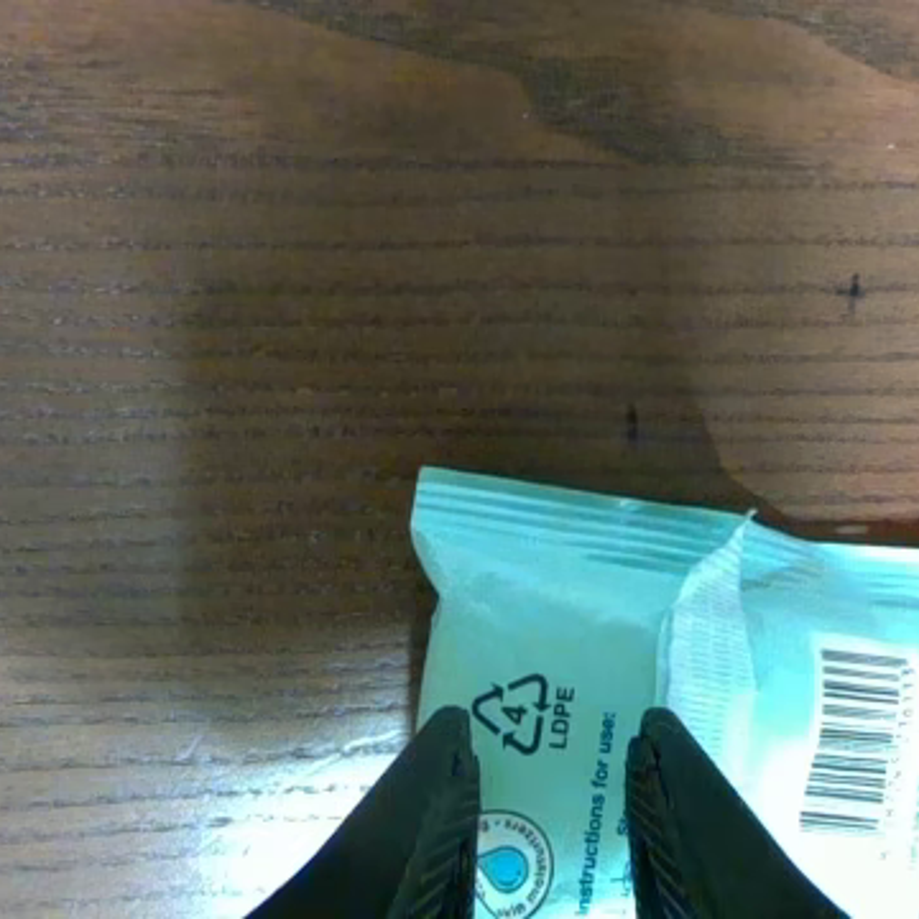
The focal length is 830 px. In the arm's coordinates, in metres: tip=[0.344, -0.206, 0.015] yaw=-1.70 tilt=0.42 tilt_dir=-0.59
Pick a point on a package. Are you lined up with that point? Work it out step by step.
Package: at (626, 603)
Going straight down, the gripper lands at: (531, 742)
Error right in the image: about 0.013 m
Error up in the image: about 0.015 m
Image right, in the arm's axes = (cos(yaw), sin(yaw)) = (cos(-1.70), sin(-1.70)) = (-0.129, -0.992)
Image up, in the arm's axes = (-sin(yaw), cos(yaw)) = (0.992, -0.129)
Move = error right * image right + error up * image up = 0.013 * (-0.129, -0.992) + 0.015 * (0.992, -0.129) = (0.013, -0.015) m
New position = tip + move = (0.344, -0.206) + (0.013, -0.015) = (0.357, -0.221) m
Length of the move = sqrt(0.013^2 + (-0.015)^2) = 0.01985 m
Lined up (within 0.02 m)? 0.01985 < 0.02, so yes
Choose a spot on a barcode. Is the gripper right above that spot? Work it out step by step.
Barcode: at (864, 680)
Going straight down, the gripper lands at: (531, 742)
Error right in the image: about 0.046 m
Error up in the image: about 0.004 m
Image right, in the arm's axes = (cos(yaw), sin(yaw)) = (cos(-1.70), sin(-1.70)) = (-0.129, -0.992)
Image up, in the arm's axes = (-sin(yaw), cos(yaw)) = (0.992, -0.129)
Move = error right * image right + error up * image up = 0.046 * (-0.129, -0.992) + 0.004 * (0.992, -0.129) = (-0.002, -0.046) m
New position = tip + move = (0.344, -0.206) + (-0.002, -0.046) = (0.342, -0.252) m
Length of the move = sqrt((-0.002)^2 + (-0.046)^2) = 0.046 m
Lined up (within 0.02 m)? 0.046 >= 0.02, so no
